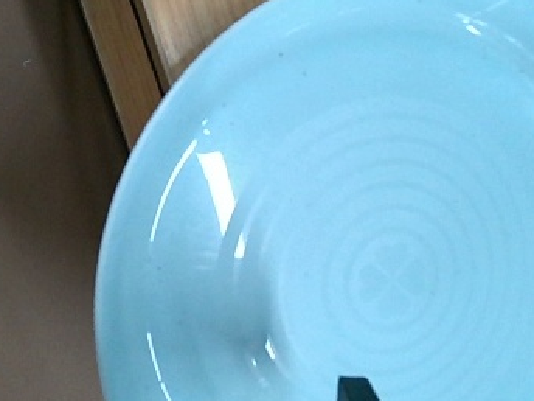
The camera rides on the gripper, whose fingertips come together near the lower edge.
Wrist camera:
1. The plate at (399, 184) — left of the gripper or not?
no
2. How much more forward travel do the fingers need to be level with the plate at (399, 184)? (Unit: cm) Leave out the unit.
2.3
